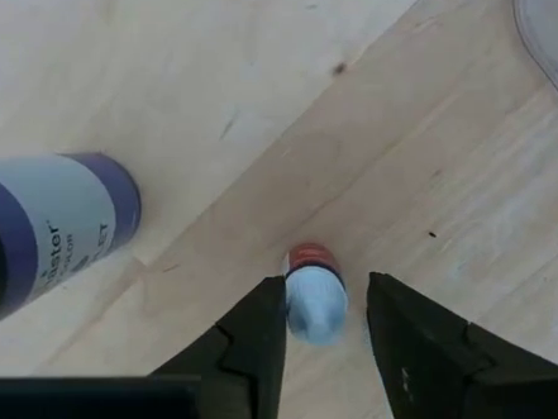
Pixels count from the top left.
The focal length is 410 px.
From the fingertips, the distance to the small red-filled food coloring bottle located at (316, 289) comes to 1.0 cm.
